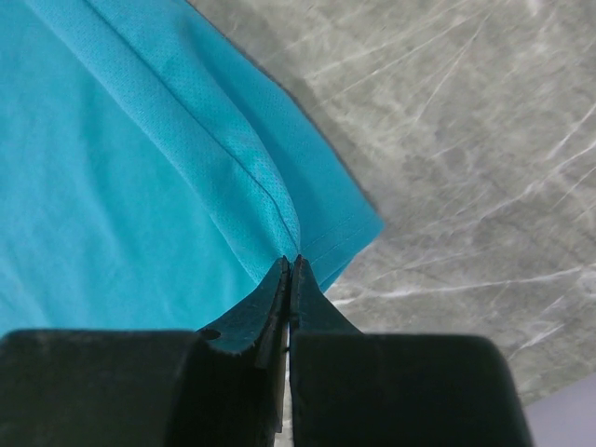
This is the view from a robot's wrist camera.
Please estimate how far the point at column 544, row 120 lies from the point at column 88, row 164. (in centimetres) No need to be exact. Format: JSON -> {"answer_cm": 25}
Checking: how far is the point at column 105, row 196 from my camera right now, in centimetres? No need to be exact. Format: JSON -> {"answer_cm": 22}
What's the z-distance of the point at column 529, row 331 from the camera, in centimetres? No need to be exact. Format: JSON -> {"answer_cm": 25}
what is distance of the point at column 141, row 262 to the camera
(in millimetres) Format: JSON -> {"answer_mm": 240}
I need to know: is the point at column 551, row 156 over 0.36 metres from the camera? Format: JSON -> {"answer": false}
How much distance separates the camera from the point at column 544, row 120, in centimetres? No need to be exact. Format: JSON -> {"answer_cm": 19}
